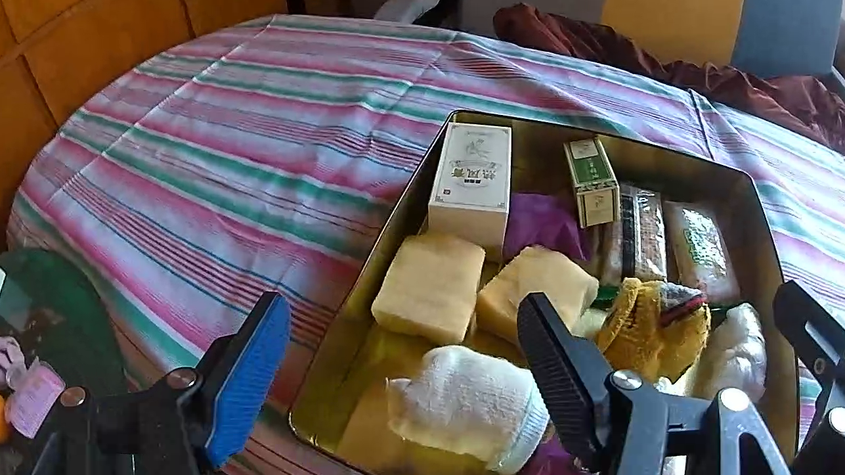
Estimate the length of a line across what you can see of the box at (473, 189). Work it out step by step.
Actual span ≈ 5.0 cm
Opposite edges: (433, 183), (509, 195)
Span in the image = √((509 - 433)² + (195 - 183)²) = 77 px
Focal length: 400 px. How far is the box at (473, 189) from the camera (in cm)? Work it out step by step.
Distance from the camera = focal length × actual span / span in the image = 400 × 5.0 / 77 = 26.0 cm
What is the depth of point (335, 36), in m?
0.574
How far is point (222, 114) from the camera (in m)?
0.445
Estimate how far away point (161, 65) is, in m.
0.581
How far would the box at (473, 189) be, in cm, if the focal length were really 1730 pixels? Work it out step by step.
Distance from the camera = focal length × actual span / span in the image = 1730 × 5.0 / 77 = 112.3 cm
